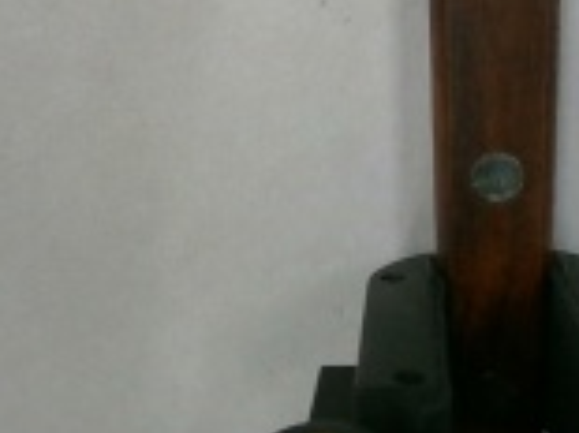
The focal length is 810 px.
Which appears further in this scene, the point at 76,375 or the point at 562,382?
the point at 76,375

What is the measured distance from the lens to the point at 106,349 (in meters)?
0.114

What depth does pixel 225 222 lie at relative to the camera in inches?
4.27

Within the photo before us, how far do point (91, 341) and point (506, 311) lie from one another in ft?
0.190

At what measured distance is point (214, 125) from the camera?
107 millimetres

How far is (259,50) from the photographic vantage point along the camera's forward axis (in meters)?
0.105

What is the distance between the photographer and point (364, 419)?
2.77 inches

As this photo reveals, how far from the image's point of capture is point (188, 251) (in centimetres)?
11.0

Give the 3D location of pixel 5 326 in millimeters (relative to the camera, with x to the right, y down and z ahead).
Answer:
(-37, 15, 115)

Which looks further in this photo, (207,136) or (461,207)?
(207,136)

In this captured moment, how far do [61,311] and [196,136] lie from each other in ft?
0.099

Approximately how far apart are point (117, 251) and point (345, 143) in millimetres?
33

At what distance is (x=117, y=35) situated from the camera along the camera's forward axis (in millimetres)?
107

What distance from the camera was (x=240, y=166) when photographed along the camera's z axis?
0.107 meters

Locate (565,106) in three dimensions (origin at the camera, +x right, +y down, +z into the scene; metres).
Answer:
(0.035, -0.014, 0.099)

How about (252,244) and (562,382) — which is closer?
(562,382)

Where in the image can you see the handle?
(494, 57)

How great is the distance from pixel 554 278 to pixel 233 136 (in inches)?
1.78
